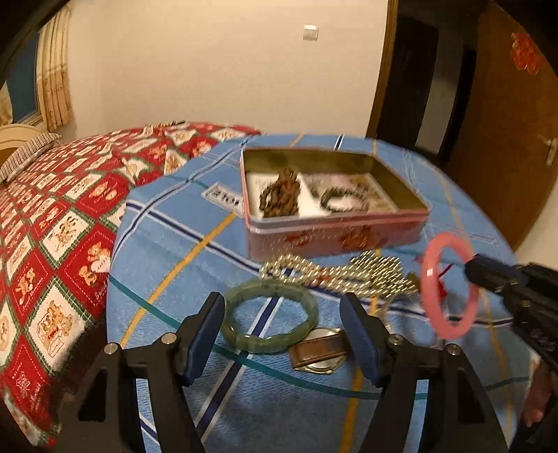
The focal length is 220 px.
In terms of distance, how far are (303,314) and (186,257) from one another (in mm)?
105

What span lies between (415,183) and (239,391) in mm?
395

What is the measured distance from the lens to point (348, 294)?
0.108 meters

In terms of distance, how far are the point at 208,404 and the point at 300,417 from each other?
5.3 cm

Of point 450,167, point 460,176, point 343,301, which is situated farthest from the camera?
point 450,167

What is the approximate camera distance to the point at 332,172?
30.6 centimetres

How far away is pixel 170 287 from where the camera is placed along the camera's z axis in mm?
144

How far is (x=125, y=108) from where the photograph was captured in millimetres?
1269

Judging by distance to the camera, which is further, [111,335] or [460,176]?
[460,176]

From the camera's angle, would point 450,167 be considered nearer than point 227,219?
No

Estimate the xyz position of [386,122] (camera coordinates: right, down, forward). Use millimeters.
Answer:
(1365, -1525, 2245)

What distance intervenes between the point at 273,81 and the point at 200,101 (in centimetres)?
54.6

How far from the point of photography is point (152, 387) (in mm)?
47

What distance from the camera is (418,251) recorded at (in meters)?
0.206

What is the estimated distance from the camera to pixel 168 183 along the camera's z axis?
23.0 centimetres

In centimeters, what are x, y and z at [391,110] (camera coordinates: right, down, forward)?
(140.9, -165.5, 211.0)

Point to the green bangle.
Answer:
(270, 319)

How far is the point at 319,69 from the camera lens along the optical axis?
0.962 meters
